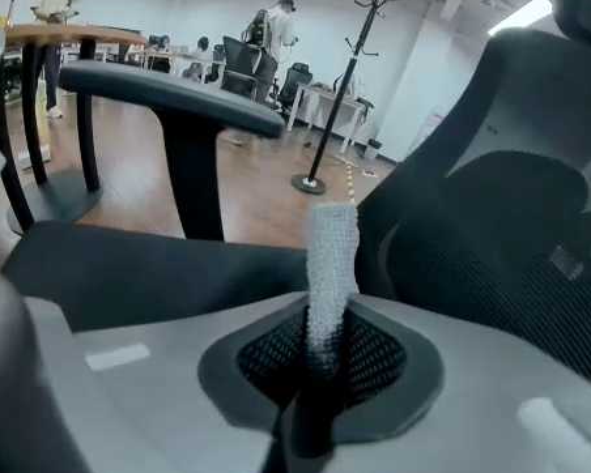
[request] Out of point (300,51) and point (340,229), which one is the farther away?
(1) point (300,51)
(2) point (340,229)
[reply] 1
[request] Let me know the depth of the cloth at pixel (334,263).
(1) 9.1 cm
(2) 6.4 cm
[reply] 1
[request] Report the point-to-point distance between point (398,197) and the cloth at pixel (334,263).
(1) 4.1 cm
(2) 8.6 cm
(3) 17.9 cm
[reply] 3
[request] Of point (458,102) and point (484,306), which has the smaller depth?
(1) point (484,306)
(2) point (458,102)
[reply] 1
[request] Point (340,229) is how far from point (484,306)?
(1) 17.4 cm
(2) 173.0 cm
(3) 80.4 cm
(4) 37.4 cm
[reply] 1
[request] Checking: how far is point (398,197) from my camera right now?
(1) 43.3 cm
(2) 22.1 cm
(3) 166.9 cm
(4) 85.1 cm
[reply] 2
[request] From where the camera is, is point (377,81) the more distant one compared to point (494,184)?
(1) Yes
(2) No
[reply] 1
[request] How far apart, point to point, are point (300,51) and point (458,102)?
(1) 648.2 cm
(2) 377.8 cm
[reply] 2
